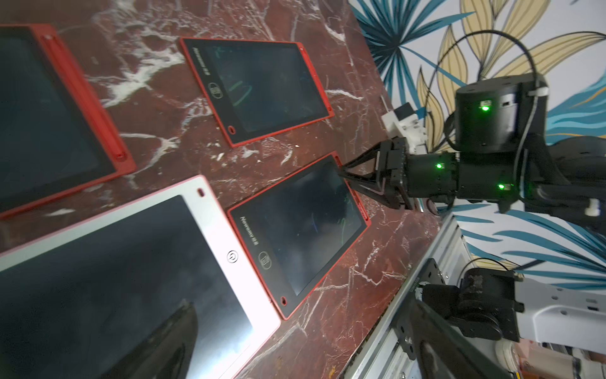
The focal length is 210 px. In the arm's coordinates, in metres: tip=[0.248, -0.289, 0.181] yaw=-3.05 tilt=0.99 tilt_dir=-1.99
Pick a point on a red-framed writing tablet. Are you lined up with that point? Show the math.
Red-framed writing tablet: at (304, 226)
Going straight down, the gripper lands at: (209, 288)
Offset right in the picture ≈ 0.120 m
Offset up in the picture ≈ 0.071 m
Picture right, in the arm's axes = (cos(yaw), sin(yaw)) = (cos(-3.05), sin(-3.05)) = (-0.996, -0.091)
Picture up, in the arm's axes = (-sin(yaw), cos(yaw)) = (0.091, -0.996)
Move = offset right · picture right + offset up · picture up = 0.120 · (-0.996, -0.091) + 0.071 · (0.091, -0.996) = (-0.113, -0.082) m
Goal = tip + move = (0.248, -0.289) + (-0.113, -0.082) = (0.135, -0.371) m
Distance to move = √((-0.113)² + (-0.082)²) = 0.140 m
Lined up (within 0.02 m)? 0.140 ≥ 0.02, so no
